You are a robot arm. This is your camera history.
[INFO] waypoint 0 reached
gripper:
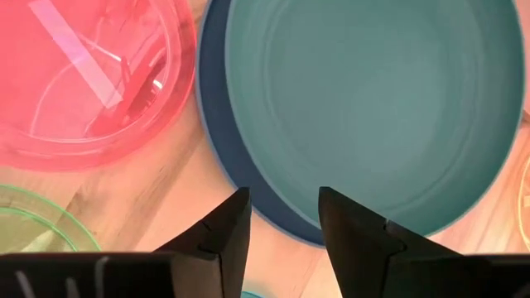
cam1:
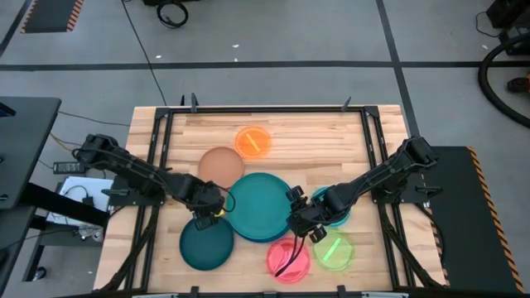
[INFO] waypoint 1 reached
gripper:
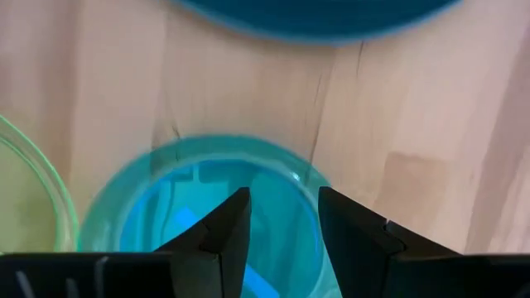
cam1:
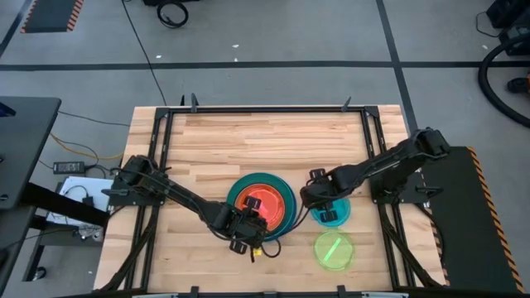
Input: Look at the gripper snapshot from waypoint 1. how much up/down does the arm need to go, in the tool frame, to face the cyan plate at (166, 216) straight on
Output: 1.4 in down
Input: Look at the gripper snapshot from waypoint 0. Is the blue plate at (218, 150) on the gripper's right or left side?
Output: Left
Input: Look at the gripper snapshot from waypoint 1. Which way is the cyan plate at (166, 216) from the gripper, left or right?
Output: Left
